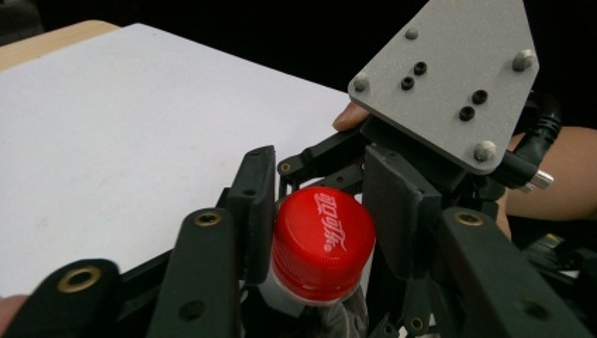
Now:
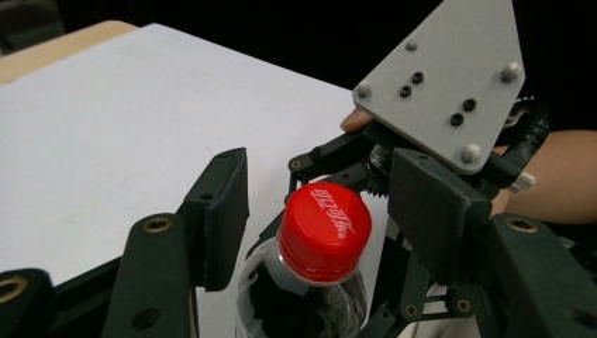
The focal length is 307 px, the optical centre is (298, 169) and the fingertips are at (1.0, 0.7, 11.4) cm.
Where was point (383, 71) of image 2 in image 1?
[382, 61]
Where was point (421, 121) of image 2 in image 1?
[426, 116]
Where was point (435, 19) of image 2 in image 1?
[436, 4]
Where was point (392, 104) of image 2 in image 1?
[392, 98]
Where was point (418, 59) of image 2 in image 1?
[420, 49]
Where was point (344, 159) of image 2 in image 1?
[337, 161]
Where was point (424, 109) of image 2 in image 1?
[429, 102]
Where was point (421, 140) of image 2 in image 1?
[427, 137]
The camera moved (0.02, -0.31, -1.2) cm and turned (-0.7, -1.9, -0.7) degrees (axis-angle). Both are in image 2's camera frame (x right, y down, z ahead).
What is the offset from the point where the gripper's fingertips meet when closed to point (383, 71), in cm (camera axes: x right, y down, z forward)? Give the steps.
Same point in image 1: (382, 61)
Lens distortion: small
Without the rotation = (382, 61) rotated by (0.7, 1.9, 0.7) degrees = (395, 57)
Shift in y = 57 − 71 = -14 px
Pixels from centre = 57 − 169 = -112 px
Depth = (focal length × move down − pixels from centre × move ahead) / shift = (307 × (-0.31) − (-112) × (-1.2)) / (-14) = (-95.17 − 134.4) / (-14) = -229.57 / (-14) = 16.4 cm
Right of the camera = (x − centre x) × depth / focal length = (383 − 298) × 16.4 / 307 = 4.5 cm
Down from the camera = (y − centre y) × depth / focal length = (71 − 169) × 16.4 / 307 = -5.2 cm
Offset = (right, down, depth) − fingertips = (4.5, -5.2, 16.4) − (1.0, 0.7, 11.4) = (3.5, -5.9, 5.0) cm
Between the fingers? no
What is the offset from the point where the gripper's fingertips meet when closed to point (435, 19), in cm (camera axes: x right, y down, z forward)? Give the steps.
Same point in image 1: (436, 4)
Lens distortion: small
Without the rotation = (436, 4) rotated by (0.7, 1.9, 0.7) degrees = (451, -2)
Shift in y = -2 − 19 = -21 px
Pixels from centre = -2 − 169 = -171 px
Depth = (focal length × move down − pixels from centre × move ahead) / shift = (307 × (-0.31) − (-171) × (-1.2)) / (-21) = (-95.17 − 205.2) / (-21) = -300.37 / (-21) = 14.3 cm
Right of the camera ≈ 6.5 cm
Down from the camera ≈ -7.1 cm
Offset = (right, down, depth) − fingertips = (6.5, -7.1, 14.3) − (1.0, 0.7, 11.4) = (5.5, -7.8, 2.9) cm
Between the fingers? no
